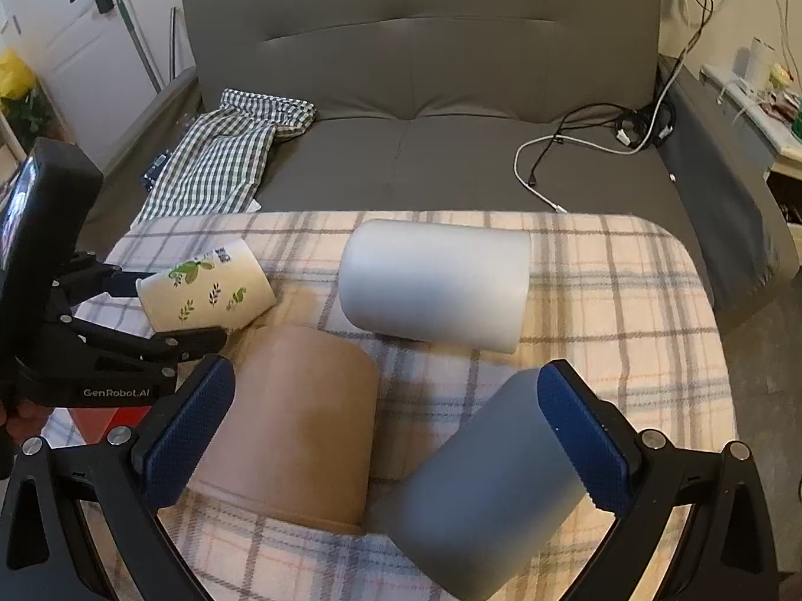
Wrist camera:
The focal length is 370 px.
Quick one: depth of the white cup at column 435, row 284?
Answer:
Its depth is about 18.0 cm.
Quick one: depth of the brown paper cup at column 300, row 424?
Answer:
Its depth is about 13.0 cm.
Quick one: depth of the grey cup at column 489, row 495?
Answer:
Its depth is about 11.0 cm.
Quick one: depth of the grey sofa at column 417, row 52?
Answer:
Its depth is about 68.4 cm.
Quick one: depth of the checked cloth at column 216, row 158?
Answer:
Its depth is about 68.2 cm.
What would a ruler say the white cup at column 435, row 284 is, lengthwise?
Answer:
I'd guess 9.9 cm.
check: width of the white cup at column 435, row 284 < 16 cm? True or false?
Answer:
true
